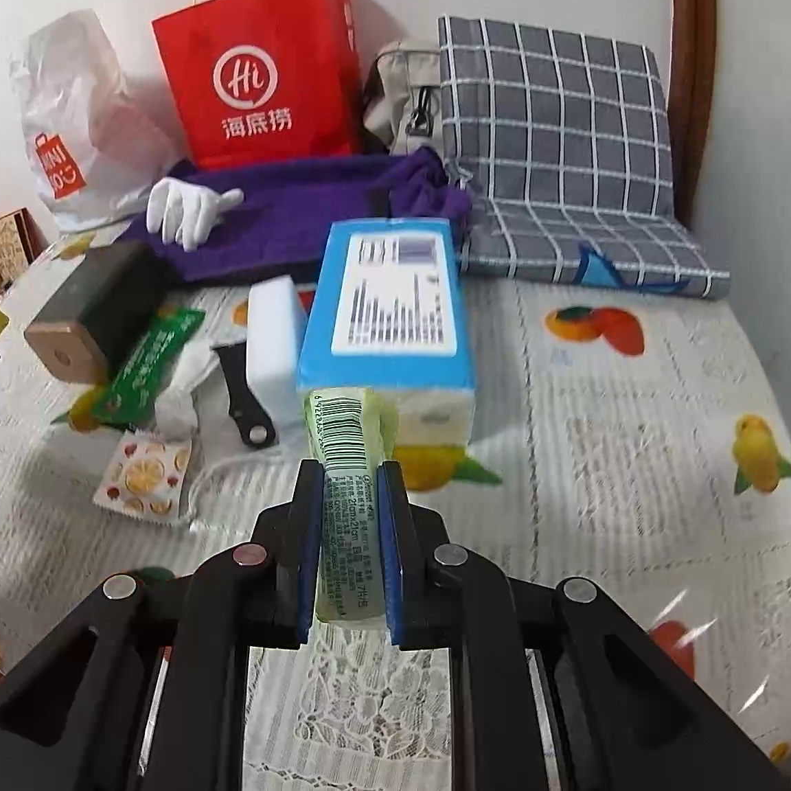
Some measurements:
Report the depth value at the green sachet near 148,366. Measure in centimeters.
approx. 30.6 centimeters
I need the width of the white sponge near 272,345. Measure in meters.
approx. 0.031 meters
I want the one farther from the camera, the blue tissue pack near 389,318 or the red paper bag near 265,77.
the red paper bag
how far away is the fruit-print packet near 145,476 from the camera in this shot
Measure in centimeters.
approx. 23.4 centimeters
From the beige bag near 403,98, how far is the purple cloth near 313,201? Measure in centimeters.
approx. 17.0 centimeters
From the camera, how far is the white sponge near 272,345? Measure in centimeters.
approx. 23.1 centimeters
